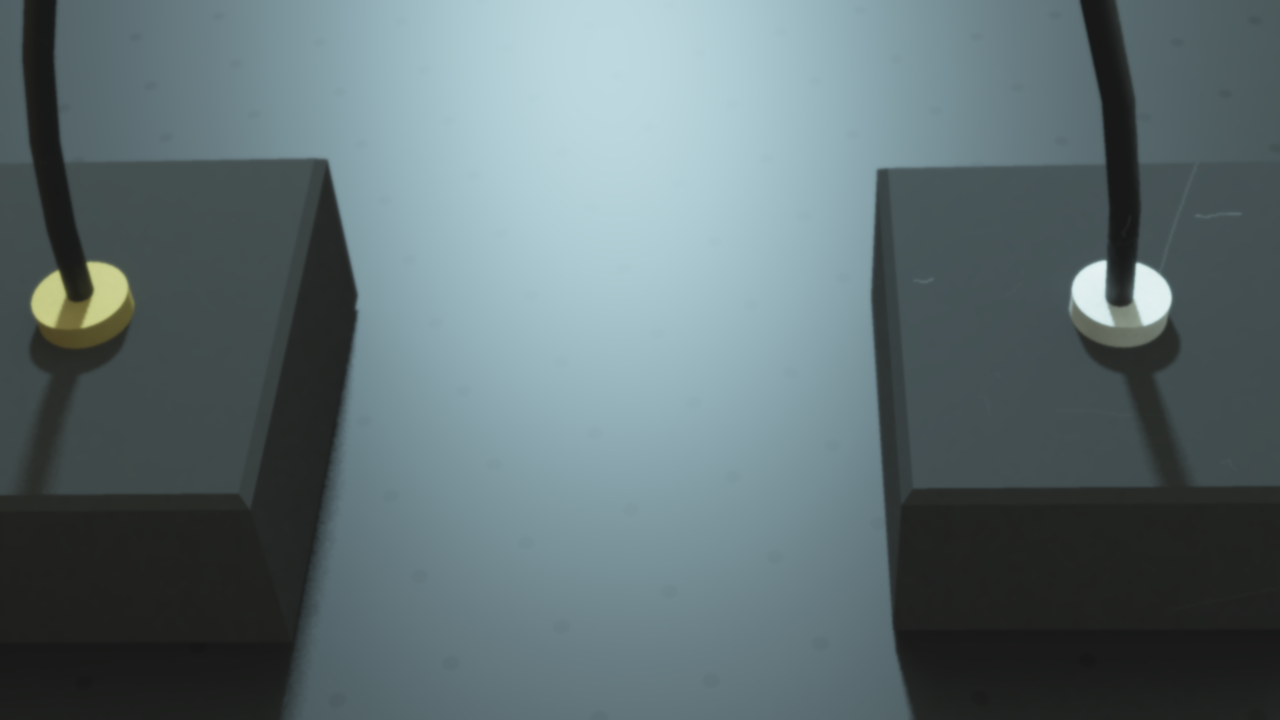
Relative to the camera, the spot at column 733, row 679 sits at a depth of three hundred fifty-one millimetres.
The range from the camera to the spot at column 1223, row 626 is three hundred fifty millimetres.
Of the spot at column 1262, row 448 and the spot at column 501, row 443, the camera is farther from the spot at column 501, row 443.
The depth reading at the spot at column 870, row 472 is three hundred eighty-three millimetres.
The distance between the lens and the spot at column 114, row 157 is four hundred sixty-one millimetres.
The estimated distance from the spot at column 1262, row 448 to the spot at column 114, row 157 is two hundred seventy-three millimetres.
